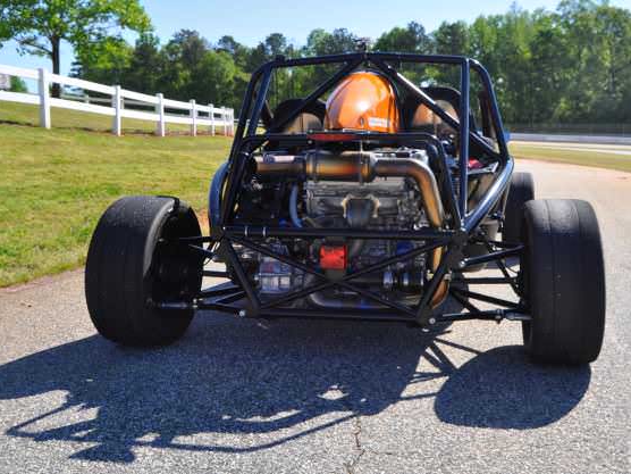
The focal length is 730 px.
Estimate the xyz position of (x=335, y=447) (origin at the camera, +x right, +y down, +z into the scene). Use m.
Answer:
(0.08, 0.88, 3.05)

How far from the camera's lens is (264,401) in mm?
3544

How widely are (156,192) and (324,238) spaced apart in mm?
8191

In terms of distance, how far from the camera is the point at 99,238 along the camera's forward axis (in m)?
4.26

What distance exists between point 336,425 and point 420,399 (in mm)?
532

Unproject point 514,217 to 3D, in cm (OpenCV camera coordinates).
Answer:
(210, -20, 755)

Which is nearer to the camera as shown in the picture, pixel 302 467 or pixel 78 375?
pixel 302 467

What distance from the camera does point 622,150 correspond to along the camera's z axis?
40.6 meters

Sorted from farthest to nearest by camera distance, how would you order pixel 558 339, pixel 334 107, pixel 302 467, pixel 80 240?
pixel 80 240
pixel 334 107
pixel 558 339
pixel 302 467

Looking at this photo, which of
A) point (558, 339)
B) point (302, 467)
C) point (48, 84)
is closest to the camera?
point (302, 467)

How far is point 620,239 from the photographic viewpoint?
8957 millimetres

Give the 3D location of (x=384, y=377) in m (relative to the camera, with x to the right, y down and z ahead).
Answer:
(0.37, 0.76, 3.90)

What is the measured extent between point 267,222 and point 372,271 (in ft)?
3.40

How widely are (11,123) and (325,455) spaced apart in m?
14.8

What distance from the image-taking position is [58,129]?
16.9m

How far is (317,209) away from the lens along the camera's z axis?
4477mm

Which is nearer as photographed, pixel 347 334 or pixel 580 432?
pixel 580 432

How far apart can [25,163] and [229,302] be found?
862cm

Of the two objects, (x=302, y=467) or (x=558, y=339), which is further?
(x=558, y=339)

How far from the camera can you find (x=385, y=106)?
4.90m

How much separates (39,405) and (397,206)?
7.19 feet

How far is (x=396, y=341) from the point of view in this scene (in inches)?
181

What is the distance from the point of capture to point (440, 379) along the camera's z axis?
389cm
